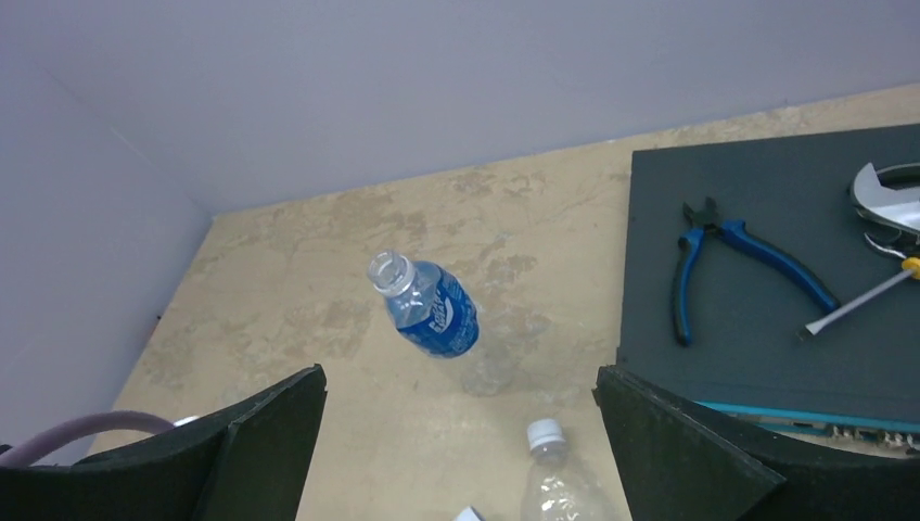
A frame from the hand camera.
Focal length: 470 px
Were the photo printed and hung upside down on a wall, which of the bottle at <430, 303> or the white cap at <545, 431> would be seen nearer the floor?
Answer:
the bottle
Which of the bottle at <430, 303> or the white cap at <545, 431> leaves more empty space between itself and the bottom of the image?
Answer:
the bottle
